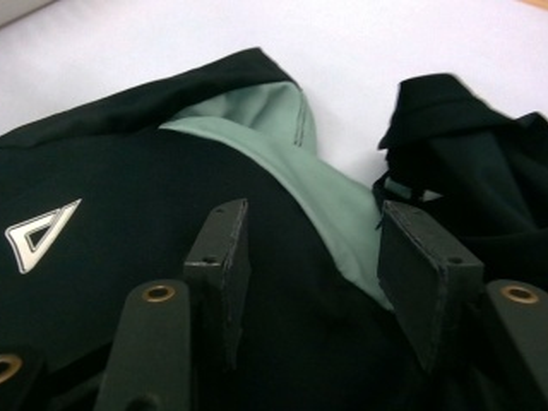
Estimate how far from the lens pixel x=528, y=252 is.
Roughly 9.7 cm.

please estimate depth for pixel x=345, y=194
Looks like 17.9 cm.

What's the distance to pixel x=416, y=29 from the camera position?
Around 27.3 cm.

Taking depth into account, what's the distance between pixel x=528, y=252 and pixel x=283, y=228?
Just about 9.3 cm.

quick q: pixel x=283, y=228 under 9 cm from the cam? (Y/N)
N

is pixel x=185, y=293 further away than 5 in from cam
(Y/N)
N

